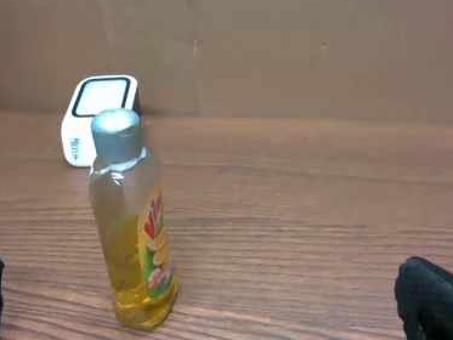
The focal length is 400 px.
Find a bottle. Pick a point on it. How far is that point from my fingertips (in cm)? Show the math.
Where the fingertips would meet: pixel (208, 275), depth ≈ 9.5 cm
Bottle: pixel (124, 181), depth ≈ 24.9 cm
Ahead = object depth - fingertip depth = 24.9 - 9.5 = 15.4 cm
Right of the fingertips ≈ -5.3 cm
Down from the fingertips ≈ -0.3 cm
Distance = sqrt(ahead^2 + right^2 + down^2) = sqrt(15.4^2 + (-5.3)^2 + (-0.3)^2) = 16.3 cm
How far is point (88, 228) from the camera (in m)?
0.404
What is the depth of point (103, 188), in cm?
25.0
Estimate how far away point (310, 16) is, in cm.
55.2
